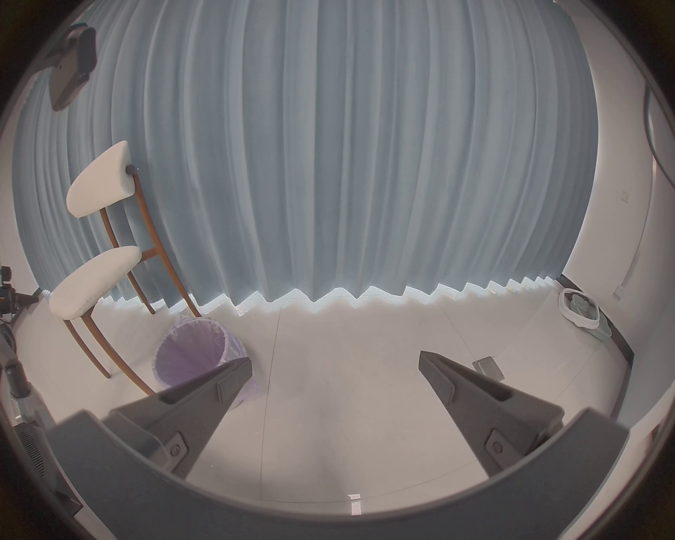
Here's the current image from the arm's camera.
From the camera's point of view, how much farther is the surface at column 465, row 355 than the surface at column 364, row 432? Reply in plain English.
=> My estimate is 18.5 centimetres.
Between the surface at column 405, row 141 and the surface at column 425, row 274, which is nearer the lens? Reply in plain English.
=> Looks like the surface at column 405, row 141.
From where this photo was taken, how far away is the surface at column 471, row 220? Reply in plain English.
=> Its depth is about 70.3 centimetres.
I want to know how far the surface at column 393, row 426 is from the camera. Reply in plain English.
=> The depth is 41.7 centimetres.
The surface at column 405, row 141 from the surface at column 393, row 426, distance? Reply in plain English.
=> Approximately 91.9 centimetres.
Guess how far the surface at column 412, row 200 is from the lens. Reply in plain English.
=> About 62.8 centimetres.
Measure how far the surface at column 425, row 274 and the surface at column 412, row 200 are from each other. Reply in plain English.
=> They're about 37.7 centimetres apart.
